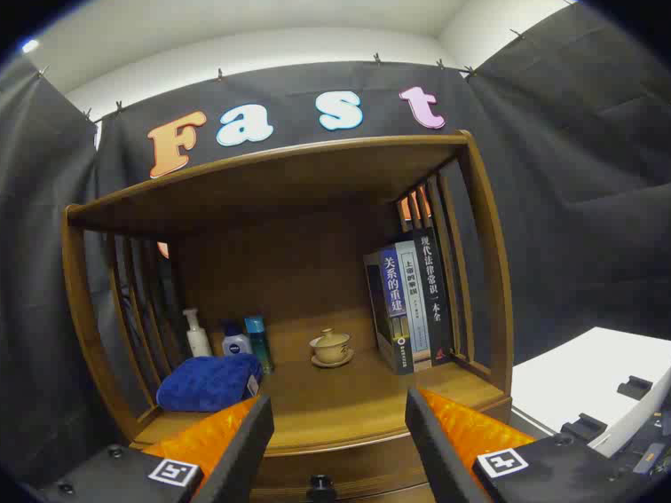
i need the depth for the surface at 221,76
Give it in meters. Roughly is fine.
around 1.12 meters
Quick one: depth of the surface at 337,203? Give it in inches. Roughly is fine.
around 25 inches
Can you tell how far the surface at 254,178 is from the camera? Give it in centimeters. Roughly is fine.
around 40 centimeters
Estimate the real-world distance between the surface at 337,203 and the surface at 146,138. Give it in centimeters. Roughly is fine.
around 112 centimeters
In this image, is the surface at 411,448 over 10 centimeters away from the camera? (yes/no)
yes
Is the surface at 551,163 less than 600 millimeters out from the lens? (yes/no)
no
